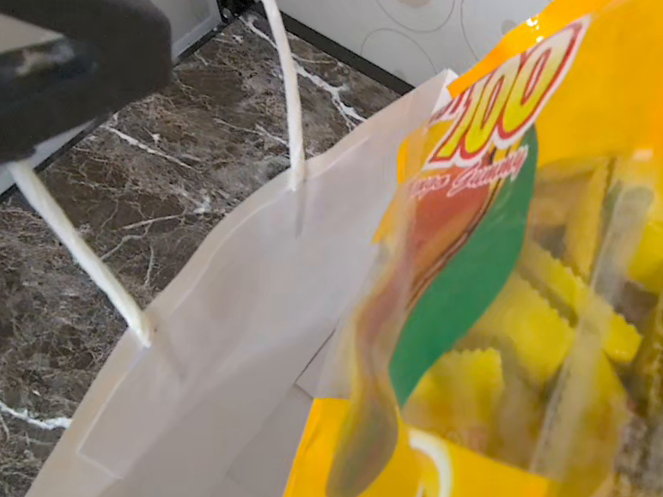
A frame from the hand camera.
Query: How far is the spot at (94, 4) located from the spot at (102, 103)?
A) 5 centimetres
B) 3 centimetres
C) 2 centimetres
Result: C)
Query: Depth of the spot at (235, 39) from the viewer?
A) 11 centimetres
B) 37 centimetres
C) 20 centimetres
D) 67 centimetres
Result: D)
Query: Estimate the real-world distance between the spot at (235, 39) and the spot at (30, 117).
A) 57 centimetres
B) 13 centimetres
C) 27 centimetres
D) 120 centimetres
Result: A)
Query: please estimate depth for the spot at (625, 217)
A) 8 centimetres
B) 36 centimetres
C) 17 centimetres
D) 4 centimetres
Result: A)
Query: Given 80 centimetres, is the spot at (244, 105) nearer the camera than that?
A) No
B) Yes
Result: B)
